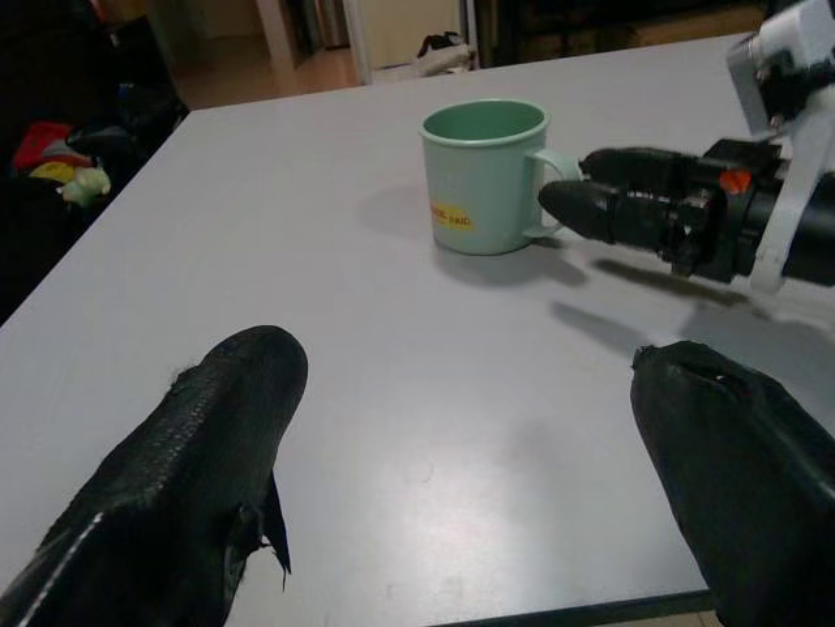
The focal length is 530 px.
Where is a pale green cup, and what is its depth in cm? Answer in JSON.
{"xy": [485, 153], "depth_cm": 31.2}
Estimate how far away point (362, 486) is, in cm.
23.0
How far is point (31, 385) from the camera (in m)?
0.306
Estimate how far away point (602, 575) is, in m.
0.188
